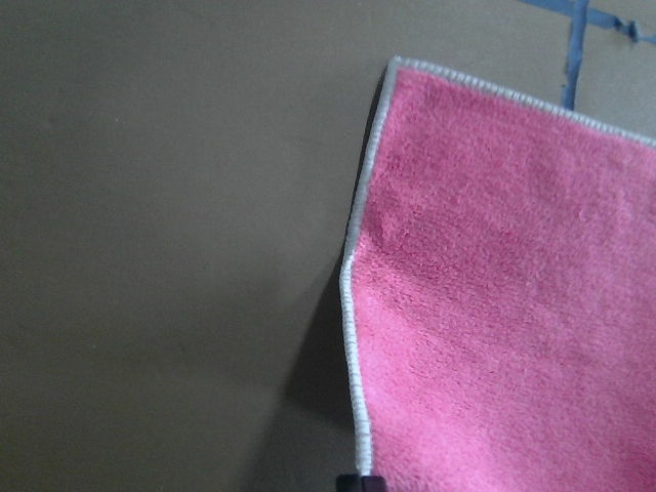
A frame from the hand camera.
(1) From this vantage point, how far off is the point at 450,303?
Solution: approx. 23.8 centimeters
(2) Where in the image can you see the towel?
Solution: 513,309
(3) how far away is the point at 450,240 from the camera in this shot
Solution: approx. 24.3 centimeters
